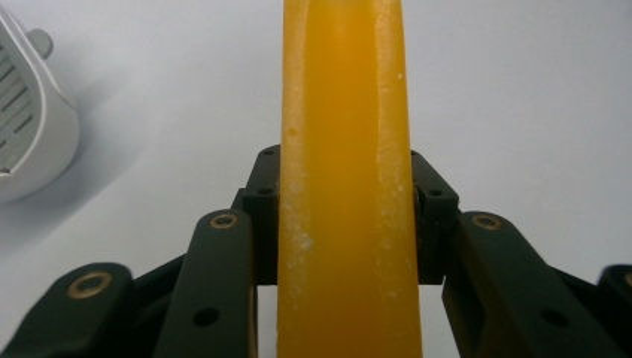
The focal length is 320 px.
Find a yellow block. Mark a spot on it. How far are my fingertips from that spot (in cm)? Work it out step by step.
Where the fingertips would meet: pixel (330, 165), depth ≈ 10.8 cm
Yellow block: pixel (348, 257), depth ≈ 7.3 cm
Ahead = object depth - fingertip depth = 7.3 - 10.8 = -3.5 cm
Right of the fingertips ≈ 0.3 cm
Down from the fingertips ≈ 2.2 cm
Total distance = √(ahead² + right² + down²) = √((-3.5)² + 0.3² + 2.2²) = 4.1 cm
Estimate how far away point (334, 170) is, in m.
0.078
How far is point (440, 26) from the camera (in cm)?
24.7
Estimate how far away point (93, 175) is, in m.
0.207
